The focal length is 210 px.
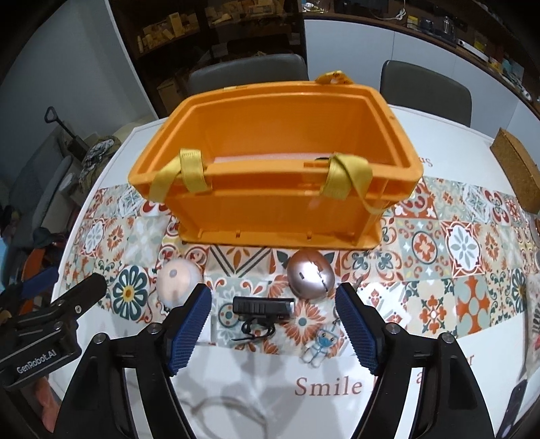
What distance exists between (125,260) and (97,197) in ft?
0.925

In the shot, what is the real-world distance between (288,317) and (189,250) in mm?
178

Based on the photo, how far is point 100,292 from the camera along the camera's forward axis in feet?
0.356

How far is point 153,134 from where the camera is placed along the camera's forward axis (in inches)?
20.18

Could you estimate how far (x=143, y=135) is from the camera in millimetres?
526

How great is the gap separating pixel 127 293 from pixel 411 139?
64.8 centimetres

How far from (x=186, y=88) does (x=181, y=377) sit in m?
1.298

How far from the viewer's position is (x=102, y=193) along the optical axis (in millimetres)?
417

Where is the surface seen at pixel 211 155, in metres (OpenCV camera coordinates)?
(-0.114, -0.143, 0.355)

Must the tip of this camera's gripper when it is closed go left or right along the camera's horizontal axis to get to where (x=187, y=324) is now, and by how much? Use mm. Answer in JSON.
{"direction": "left", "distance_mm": 40}

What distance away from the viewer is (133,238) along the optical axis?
32.5cm

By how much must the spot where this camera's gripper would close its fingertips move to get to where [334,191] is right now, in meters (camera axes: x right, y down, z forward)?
(0.046, -0.068, 0.024)

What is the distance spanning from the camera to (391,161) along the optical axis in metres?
0.174

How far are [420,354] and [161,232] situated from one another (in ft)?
1.210

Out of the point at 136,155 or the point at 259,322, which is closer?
the point at 259,322

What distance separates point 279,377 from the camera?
7.98 inches

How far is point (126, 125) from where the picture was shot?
3.993ft

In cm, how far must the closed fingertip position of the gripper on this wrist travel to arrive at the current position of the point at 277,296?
13.0

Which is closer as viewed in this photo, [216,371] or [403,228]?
[216,371]

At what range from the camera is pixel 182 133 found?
25.5 centimetres

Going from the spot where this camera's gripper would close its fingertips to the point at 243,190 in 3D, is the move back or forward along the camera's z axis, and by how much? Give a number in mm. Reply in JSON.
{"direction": "forward", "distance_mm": 55}

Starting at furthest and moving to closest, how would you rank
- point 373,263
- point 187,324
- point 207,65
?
point 207,65
point 373,263
point 187,324

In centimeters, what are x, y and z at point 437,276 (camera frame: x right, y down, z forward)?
(23.8, 6.4, 22.8)

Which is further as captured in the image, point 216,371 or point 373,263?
point 373,263

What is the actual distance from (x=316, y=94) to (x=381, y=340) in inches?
11.63

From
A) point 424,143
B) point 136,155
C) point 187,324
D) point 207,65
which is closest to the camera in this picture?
point 187,324

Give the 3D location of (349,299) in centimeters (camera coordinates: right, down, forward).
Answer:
(3.9, 3.4, 9.7)
